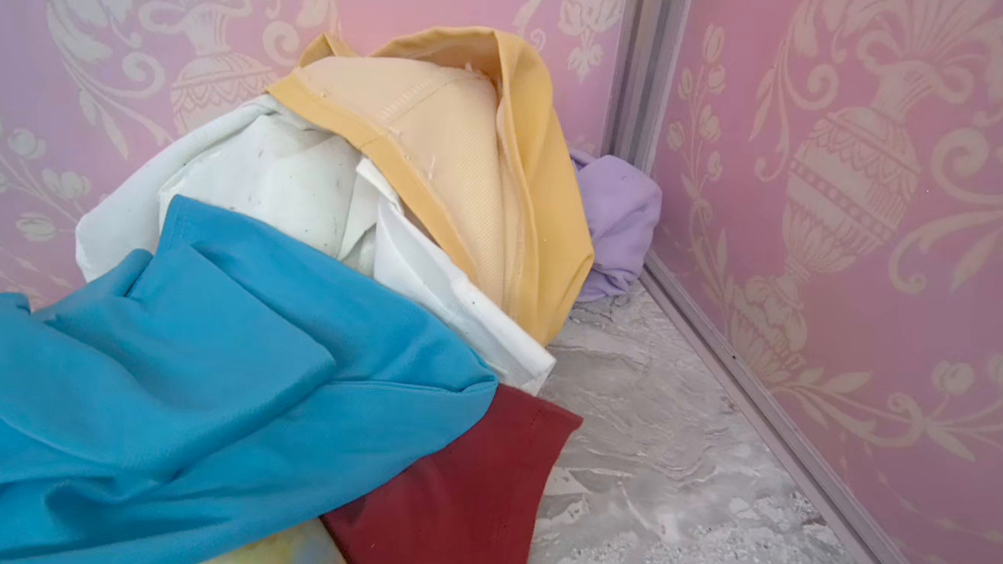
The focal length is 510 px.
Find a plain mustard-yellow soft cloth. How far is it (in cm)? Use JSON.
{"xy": [439, 106], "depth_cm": 26.9}
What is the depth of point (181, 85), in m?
0.343
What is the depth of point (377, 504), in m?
0.238
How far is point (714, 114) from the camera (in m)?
0.394
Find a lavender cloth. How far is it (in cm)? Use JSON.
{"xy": [620, 190], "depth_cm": 39.4}
